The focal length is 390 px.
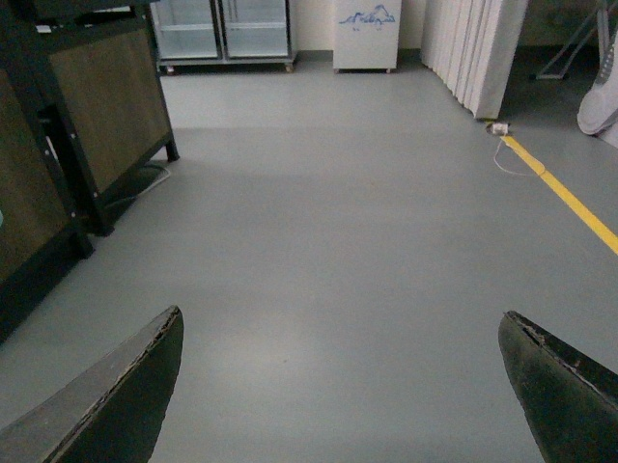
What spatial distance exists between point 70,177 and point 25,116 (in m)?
0.23

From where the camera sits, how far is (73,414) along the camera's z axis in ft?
0.21

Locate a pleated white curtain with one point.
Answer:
(478, 54)

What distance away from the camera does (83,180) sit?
1.19 metres

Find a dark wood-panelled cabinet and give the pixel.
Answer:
[87, 126]

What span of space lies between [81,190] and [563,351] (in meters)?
1.38

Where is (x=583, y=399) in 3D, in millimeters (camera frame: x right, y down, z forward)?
(52, 31, 72)

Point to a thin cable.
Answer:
(509, 159)

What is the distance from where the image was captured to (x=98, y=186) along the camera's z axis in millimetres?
1252

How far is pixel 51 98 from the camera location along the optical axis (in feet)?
3.50

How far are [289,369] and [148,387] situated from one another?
75.8cm

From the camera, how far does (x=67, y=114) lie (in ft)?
3.68

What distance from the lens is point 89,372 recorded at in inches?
2.88

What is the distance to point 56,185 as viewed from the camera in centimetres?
110.2

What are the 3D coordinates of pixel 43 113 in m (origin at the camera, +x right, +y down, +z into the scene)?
(-0.758, -0.352, 1.087)

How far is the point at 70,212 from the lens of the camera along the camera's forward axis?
1155 mm
